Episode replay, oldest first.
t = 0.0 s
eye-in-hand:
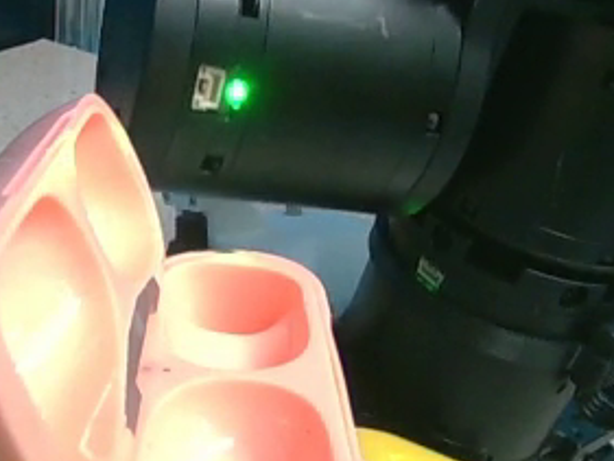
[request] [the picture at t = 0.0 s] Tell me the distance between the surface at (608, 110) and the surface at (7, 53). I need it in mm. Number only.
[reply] 729
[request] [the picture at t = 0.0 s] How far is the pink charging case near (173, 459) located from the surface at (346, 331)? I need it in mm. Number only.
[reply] 143
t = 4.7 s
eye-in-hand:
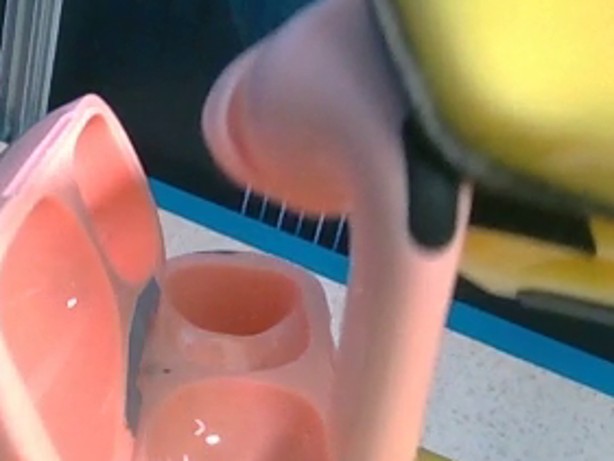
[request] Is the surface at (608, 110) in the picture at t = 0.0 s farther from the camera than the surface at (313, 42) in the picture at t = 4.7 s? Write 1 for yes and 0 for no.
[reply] 1
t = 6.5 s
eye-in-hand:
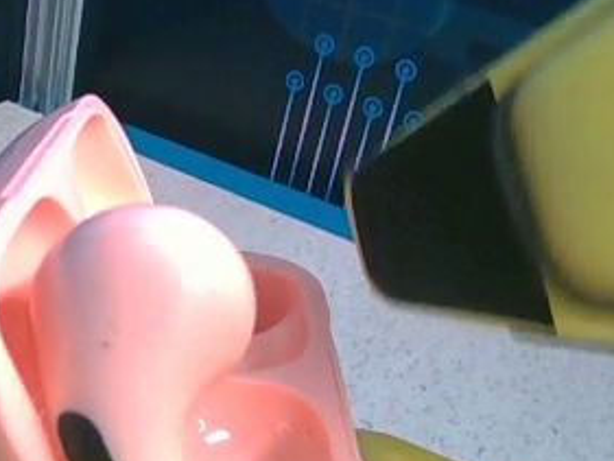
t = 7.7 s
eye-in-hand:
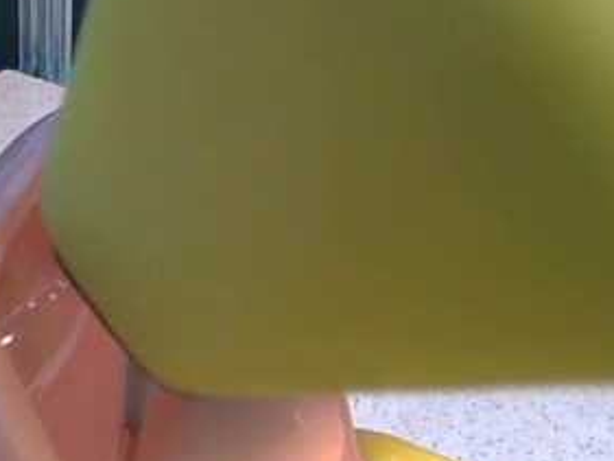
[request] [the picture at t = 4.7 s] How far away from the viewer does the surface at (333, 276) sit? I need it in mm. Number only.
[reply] 724
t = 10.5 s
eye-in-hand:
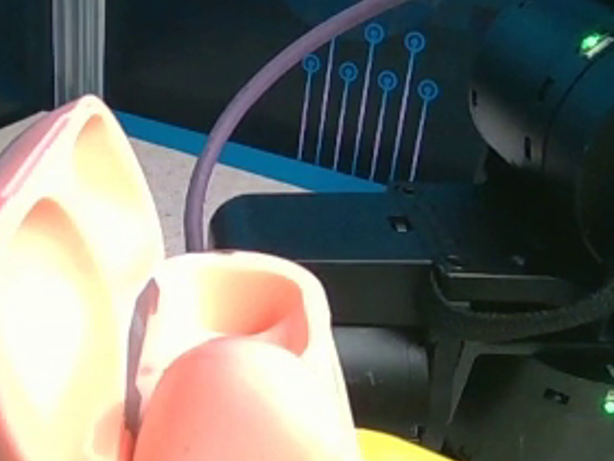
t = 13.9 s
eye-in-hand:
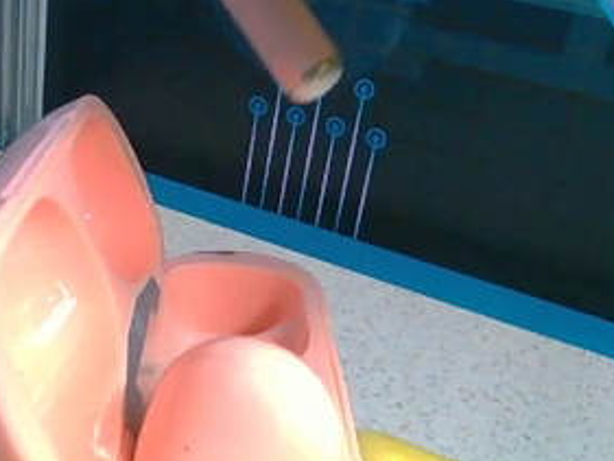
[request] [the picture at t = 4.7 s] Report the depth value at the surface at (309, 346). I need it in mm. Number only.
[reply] 87
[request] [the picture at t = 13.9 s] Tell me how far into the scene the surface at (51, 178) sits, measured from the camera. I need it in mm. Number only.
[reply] 70
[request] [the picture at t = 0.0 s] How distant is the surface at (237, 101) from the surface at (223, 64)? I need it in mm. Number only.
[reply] 6
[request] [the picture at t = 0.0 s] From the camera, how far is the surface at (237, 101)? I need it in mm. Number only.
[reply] 131
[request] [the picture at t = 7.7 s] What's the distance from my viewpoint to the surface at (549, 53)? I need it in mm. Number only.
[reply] 28
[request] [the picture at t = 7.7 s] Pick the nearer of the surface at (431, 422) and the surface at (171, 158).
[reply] surface at (171, 158)
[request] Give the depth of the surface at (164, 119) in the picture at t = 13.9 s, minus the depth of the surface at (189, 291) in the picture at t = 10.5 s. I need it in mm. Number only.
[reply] 698
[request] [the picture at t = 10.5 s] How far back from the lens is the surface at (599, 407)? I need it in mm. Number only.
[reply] 215
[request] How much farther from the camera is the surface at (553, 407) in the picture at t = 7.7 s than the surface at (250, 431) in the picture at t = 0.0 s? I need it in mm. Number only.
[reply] 414
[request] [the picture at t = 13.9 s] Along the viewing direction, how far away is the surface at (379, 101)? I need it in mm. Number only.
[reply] 716
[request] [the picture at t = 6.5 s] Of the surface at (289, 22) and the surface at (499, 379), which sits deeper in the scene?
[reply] surface at (289, 22)
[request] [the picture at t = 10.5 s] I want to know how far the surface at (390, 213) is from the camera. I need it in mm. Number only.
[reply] 222
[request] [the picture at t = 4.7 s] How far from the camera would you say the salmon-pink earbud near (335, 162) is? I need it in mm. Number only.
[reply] 55
